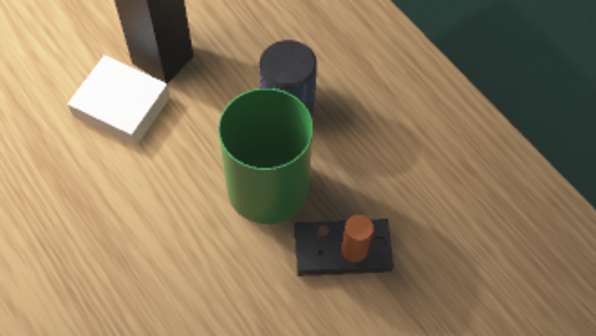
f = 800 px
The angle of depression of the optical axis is 61°.
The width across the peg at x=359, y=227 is 0.033 m.
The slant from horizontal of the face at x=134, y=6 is 90°.
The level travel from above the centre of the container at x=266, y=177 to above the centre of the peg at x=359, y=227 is 0.149 m.
